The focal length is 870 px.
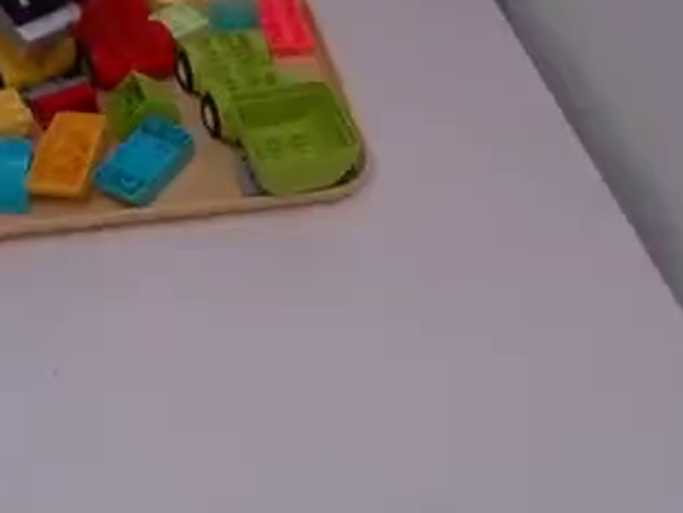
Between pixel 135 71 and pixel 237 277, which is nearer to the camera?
pixel 237 277

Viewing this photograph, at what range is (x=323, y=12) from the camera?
661 millimetres

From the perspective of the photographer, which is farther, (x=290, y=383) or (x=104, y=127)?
(x=104, y=127)

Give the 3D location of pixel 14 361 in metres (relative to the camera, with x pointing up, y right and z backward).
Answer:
(-0.053, -0.166, -0.439)

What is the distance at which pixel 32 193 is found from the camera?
0.490 m

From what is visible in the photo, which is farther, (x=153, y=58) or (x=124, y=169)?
(x=153, y=58)

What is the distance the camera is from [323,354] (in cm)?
46.3

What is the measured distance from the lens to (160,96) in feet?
1.775

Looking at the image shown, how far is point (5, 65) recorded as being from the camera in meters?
0.545

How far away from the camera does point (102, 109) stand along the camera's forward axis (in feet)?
1.791

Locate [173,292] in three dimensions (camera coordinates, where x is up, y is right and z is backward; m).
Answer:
(-0.020, -0.092, -0.477)

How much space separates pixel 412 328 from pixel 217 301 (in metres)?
0.107

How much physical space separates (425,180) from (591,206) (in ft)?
0.352

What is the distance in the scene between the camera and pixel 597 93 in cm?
60.7

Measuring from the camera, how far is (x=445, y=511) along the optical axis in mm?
415

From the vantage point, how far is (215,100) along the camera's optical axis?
0.538m

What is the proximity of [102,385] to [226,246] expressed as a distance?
0.359 ft

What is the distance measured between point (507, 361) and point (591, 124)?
226 millimetres

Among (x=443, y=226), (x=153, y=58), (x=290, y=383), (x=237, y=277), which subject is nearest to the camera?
(x=290, y=383)

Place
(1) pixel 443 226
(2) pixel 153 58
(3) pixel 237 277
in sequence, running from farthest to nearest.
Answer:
(2) pixel 153 58
(1) pixel 443 226
(3) pixel 237 277

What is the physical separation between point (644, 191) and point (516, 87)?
0.121 metres

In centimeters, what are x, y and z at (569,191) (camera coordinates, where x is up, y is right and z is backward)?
(4.3, 14.7, -56.4)

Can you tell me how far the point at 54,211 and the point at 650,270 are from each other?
0.356 m
